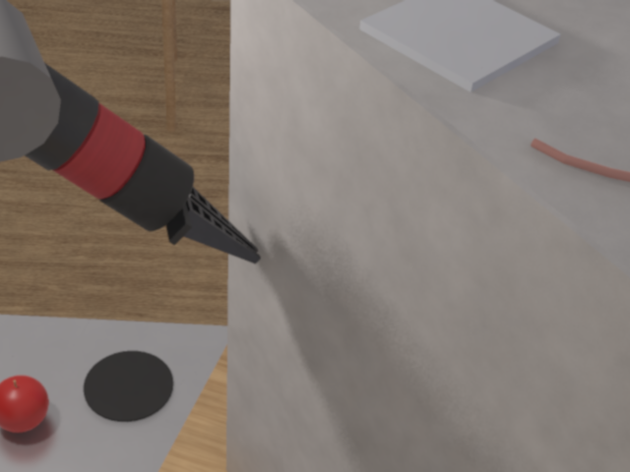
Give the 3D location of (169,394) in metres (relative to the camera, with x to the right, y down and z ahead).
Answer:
(-0.171, 0.187, 1.139)

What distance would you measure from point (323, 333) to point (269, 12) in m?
0.248

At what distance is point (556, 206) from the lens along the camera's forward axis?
0.479 metres

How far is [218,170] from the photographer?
8.928 ft

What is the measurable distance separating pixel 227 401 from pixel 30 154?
1.342ft

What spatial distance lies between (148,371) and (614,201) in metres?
0.785

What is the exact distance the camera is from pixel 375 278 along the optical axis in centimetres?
64.6

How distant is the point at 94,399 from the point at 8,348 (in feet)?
0.457

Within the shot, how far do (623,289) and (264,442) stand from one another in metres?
0.552

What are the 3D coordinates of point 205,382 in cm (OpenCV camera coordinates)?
(-13.2, 17.5, 116.2)

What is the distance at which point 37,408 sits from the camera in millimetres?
1067

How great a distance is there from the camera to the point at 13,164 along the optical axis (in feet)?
8.789

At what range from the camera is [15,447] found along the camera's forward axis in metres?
1.076

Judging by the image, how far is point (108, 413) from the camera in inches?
43.85

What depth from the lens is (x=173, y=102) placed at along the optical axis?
2777 mm

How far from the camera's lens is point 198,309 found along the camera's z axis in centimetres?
232.2

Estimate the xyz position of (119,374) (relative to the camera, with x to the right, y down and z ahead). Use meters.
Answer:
(-0.233, 0.165, 1.157)
